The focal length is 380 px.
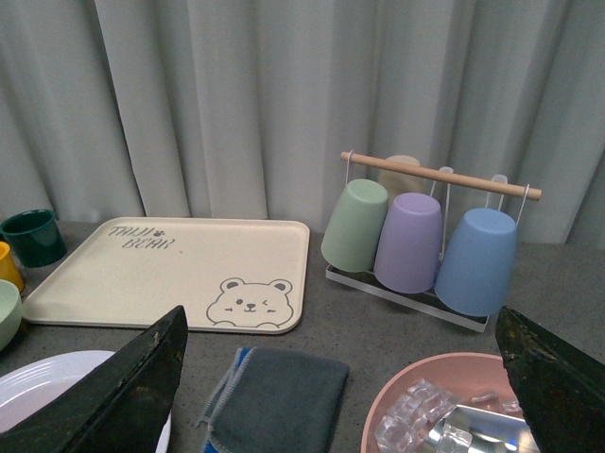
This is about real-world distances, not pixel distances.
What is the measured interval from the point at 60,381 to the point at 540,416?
0.473m

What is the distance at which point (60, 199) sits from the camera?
734 mm

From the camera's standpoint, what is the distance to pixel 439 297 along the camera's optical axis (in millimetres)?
457

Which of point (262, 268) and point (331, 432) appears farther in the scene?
point (262, 268)

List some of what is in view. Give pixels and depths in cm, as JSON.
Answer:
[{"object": "pink bowl", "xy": [388, 401], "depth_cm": 31.2}]

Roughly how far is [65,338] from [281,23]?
51.7 cm

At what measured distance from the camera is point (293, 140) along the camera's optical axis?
2.039ft

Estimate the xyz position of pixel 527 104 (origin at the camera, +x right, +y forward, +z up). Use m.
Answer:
(0.339, 0.564, 0.193)

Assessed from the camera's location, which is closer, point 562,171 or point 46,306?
point 46,306

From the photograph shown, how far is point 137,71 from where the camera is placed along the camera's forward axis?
1.797 ft

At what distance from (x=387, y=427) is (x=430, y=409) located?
0.039 metres

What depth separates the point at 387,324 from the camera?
49.6 centimetres

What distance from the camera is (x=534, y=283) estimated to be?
0.568 metres

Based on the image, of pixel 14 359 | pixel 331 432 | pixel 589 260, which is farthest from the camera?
pixel 589 260

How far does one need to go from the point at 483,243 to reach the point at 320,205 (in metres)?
0.323

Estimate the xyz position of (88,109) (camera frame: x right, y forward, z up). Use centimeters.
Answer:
(-34.4, 59.8, 19.6)

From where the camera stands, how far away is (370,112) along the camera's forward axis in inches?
23.94

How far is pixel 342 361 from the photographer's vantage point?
1.444ft
